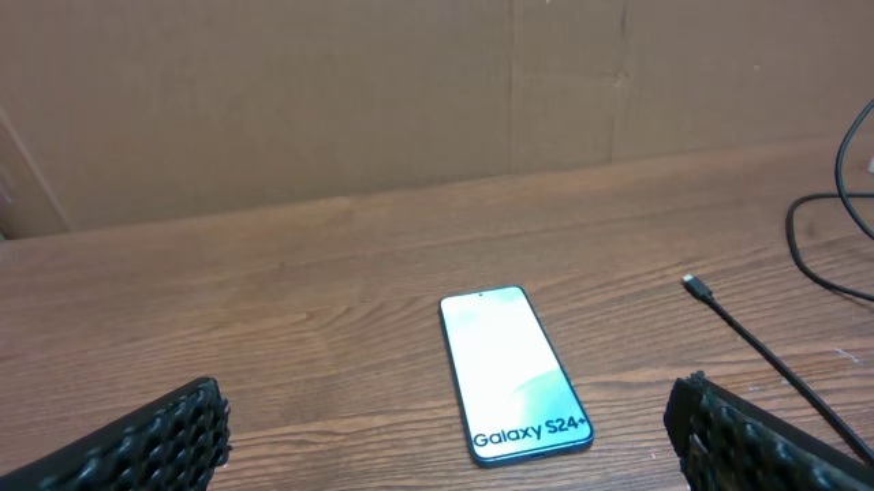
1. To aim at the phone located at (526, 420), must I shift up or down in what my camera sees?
Down.
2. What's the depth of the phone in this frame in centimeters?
27.4 cm.
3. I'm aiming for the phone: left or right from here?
Right.
